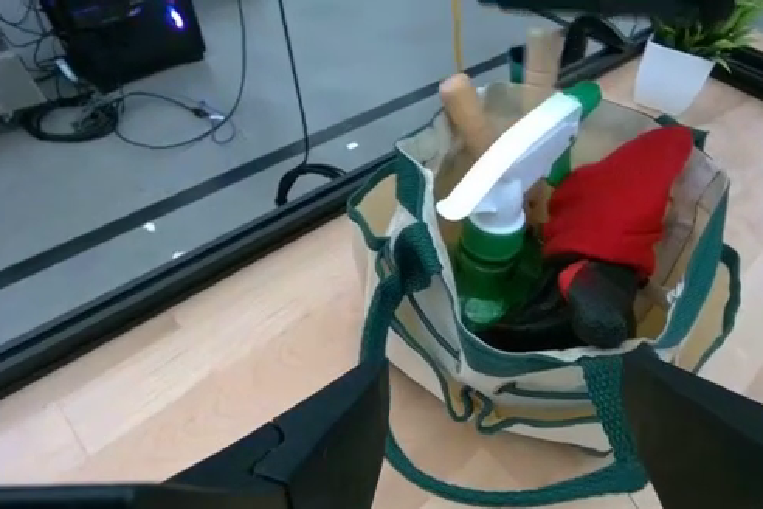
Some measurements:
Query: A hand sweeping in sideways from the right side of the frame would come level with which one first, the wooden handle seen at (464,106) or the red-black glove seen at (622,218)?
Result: The red-black glove.
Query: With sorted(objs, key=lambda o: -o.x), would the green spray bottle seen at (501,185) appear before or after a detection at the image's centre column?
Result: Before.
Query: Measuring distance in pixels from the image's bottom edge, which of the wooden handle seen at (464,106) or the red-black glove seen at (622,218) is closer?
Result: The red-black glove.
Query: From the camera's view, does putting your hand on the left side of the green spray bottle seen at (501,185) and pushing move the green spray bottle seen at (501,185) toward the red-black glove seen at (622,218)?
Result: Yes.
